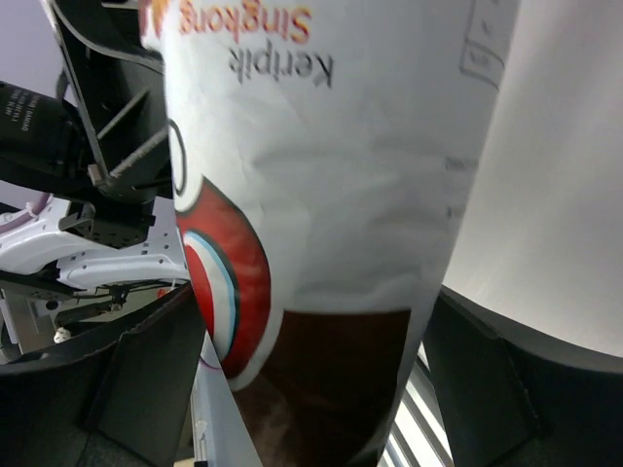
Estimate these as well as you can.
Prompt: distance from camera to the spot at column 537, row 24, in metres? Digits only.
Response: 0.286

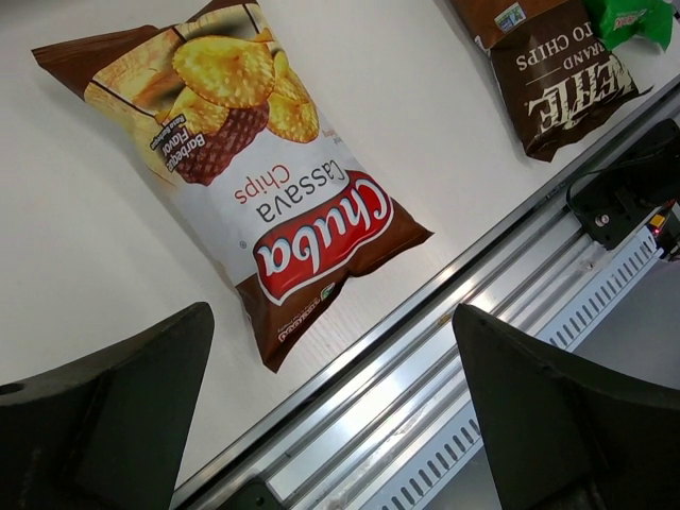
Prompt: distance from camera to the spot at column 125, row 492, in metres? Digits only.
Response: 0.087

